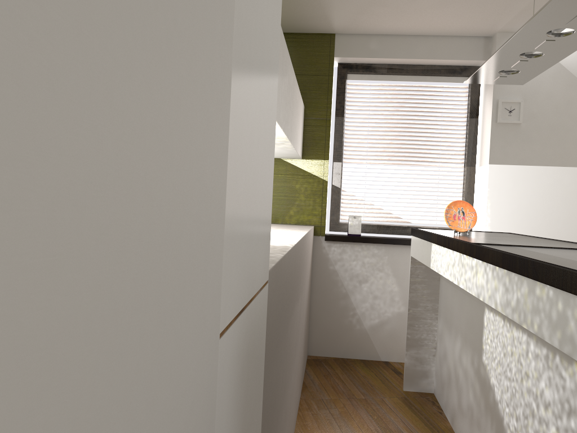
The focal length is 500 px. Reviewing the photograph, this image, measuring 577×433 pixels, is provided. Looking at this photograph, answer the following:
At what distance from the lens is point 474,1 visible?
3.34 meters

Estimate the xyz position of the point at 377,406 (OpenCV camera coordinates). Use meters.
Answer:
(0.56, 1.20, 3.17)

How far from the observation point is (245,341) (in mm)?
915

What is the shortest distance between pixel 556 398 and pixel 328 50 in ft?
10.5

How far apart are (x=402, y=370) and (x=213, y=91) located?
3719mm

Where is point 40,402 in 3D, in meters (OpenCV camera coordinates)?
(-0.13, 0.09, 0.25)

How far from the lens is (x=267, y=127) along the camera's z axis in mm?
1058

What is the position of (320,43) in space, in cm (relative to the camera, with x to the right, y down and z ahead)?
(27, -143, 411)

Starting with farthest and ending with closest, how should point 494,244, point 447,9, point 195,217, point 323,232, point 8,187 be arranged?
point 323,232 > point 447,9 > point 494,244 > point 195,217 > point 8,187

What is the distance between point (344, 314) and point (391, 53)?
7.15 feet

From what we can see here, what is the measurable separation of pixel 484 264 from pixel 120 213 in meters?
1.67

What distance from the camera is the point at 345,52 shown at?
4104 mm

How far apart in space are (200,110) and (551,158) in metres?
3.97

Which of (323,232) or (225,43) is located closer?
(225,43)

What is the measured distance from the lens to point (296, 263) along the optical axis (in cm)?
220

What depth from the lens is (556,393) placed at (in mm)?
1631

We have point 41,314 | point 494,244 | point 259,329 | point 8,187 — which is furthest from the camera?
point 494,244

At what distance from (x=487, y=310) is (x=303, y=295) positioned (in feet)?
3.43

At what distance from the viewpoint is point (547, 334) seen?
1.25m

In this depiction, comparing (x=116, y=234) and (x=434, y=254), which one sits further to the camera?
(x=434, y=254)

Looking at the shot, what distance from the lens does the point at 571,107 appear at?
3845 mm

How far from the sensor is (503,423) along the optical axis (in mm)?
2093

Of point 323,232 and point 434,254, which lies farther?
point 323,232
